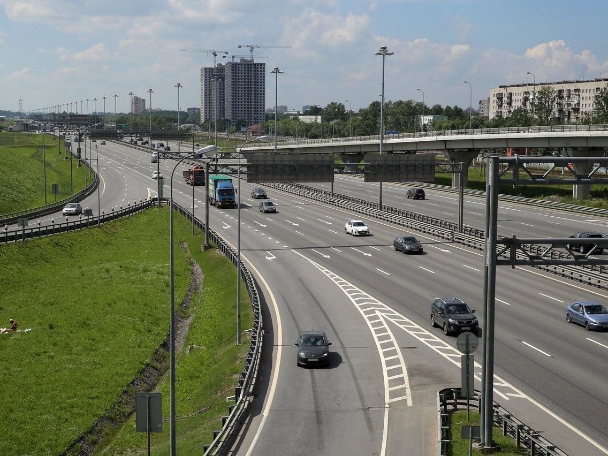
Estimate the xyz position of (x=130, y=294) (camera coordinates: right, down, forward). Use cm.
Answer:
(-1219, 466, 5126)

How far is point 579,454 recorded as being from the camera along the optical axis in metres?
21.1

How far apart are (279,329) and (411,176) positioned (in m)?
26.4

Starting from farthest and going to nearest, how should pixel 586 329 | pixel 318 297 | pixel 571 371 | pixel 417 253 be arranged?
pixel 417 253 > pixel 318 297 > pixel 586 329 > pixel 571 371

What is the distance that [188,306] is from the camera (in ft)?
168

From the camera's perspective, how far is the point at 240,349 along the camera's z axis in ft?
118

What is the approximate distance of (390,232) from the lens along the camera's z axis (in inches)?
2713

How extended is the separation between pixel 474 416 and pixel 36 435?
16833mm

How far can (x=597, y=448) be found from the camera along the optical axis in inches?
847

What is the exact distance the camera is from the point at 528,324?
119 ft

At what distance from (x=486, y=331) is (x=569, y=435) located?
4468 millimetres

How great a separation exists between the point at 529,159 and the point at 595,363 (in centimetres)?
1205

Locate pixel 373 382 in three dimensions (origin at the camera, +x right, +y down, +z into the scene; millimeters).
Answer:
(2769, 6141, 28636)

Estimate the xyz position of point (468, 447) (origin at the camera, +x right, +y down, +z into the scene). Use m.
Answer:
(4.99, 6.69, 21.93)

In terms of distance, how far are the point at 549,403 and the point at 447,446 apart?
228 inches

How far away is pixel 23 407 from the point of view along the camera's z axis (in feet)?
101

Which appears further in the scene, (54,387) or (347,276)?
(347,276)

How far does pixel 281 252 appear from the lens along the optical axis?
195 ft

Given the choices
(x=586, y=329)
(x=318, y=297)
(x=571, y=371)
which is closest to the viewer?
(x=571, y=371)

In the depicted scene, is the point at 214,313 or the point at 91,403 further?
the point at 214,313

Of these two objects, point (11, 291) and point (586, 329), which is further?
point (11, 291)

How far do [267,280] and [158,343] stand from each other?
9715 millimetres

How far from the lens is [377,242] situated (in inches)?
2501
